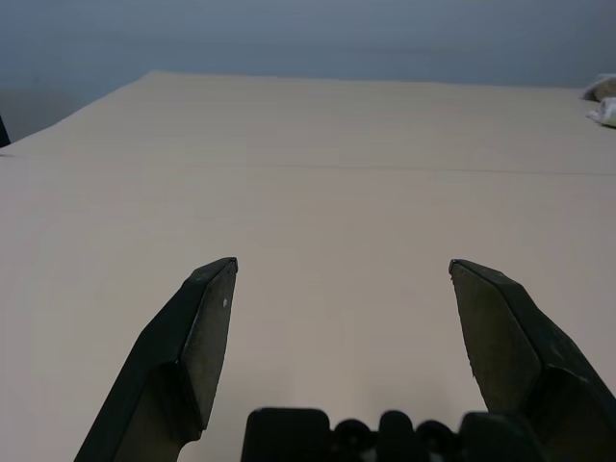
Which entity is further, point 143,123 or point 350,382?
point 143,123

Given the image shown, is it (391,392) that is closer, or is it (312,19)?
(391,392)

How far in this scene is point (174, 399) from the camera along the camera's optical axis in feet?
0.25

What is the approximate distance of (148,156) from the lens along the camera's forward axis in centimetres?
41.7

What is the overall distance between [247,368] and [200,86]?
2.110ft

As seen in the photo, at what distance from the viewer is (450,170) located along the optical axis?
427 mm

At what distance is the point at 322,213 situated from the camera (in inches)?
13.08

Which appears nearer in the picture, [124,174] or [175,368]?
[175,368]

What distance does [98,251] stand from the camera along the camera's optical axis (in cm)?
27.1

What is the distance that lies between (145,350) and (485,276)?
0.09 m

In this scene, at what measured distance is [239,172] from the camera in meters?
0.39

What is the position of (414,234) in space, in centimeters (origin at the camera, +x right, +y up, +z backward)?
(8.6, 0.2, -31.1)

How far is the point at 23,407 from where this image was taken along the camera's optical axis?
0.563ft

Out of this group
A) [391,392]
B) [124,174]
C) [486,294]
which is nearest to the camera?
[486,294]

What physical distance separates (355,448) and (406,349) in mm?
156

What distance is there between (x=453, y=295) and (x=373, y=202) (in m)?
0.13

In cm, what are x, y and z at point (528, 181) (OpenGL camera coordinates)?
(24.3, 6.2, -41.6)

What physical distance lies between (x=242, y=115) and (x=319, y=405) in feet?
1.55

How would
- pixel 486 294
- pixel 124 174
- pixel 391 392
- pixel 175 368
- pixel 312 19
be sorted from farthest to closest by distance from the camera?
pixel 312 19, pixel 124 174, pixel 391 392, pixel 486 294, pixel 175 368

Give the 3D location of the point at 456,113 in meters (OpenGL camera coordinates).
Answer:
(0.250, 0.210, -0.636)

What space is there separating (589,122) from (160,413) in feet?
2.58

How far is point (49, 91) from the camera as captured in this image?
1062 millimetres

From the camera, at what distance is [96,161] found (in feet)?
1.31
